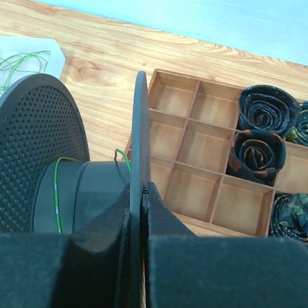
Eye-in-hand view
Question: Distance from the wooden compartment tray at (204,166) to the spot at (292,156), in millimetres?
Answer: Straight line: 158 millimetres.

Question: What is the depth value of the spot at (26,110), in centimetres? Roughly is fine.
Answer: 14 centimetres, roughly.

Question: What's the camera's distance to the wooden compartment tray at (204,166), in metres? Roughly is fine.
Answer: Estimated at 0.51 metres.

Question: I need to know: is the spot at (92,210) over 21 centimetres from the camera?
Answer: no

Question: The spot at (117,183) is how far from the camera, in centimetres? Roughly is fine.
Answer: Roughly 16 centimetres from the viewpoint.

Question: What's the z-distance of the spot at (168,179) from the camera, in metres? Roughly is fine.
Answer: Close to 0.48 metres.

